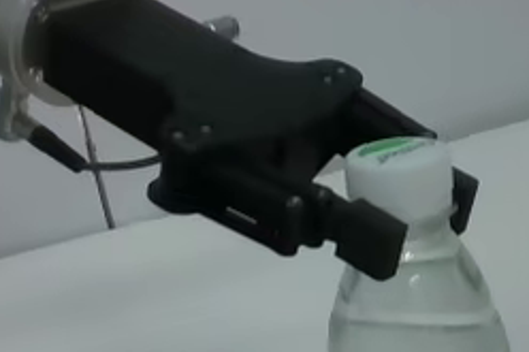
Q: The white cap at (x=402, y=178) width? Use millimetres.
A: 32 millimetres
